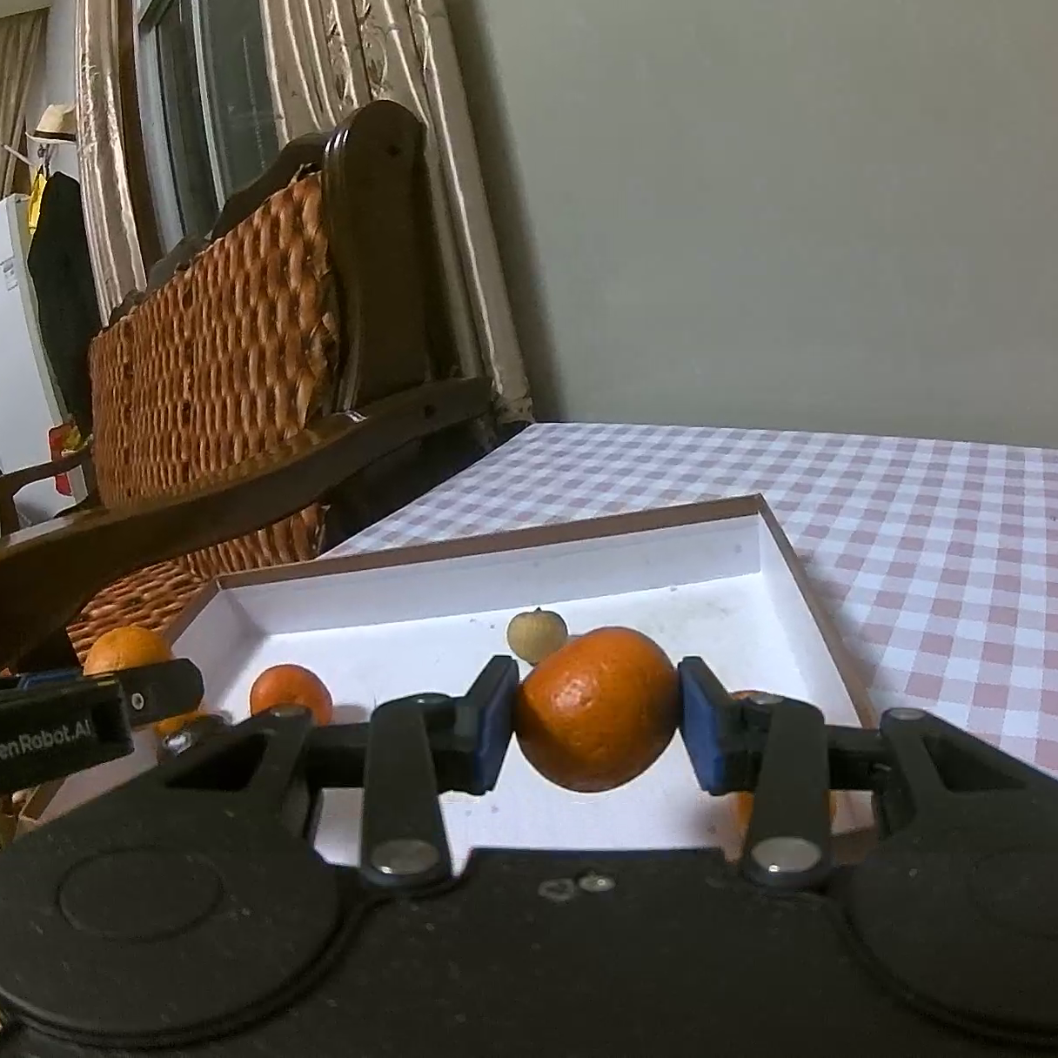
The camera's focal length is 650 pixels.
The physical width of the orange at [601, 706] comes out to four centimetres.
Looking through the camera, the small brownish-yellow fruit at [538, 632] is about twenty-nine centimetres away.
Measured point to point, the orange at [601, 706] and the small brownish-yellow fruit at [538, 632] are seventeen centimetres apart.
